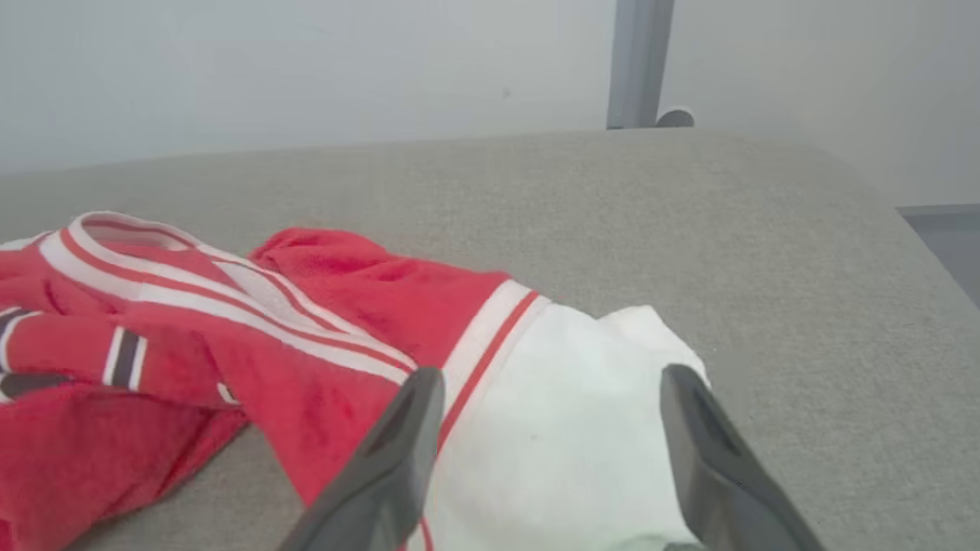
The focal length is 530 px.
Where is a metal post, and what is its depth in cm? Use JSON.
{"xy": [644, 8], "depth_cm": 49.9}
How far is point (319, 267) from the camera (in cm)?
22.6
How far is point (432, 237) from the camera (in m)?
0.292
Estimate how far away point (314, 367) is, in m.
0.159
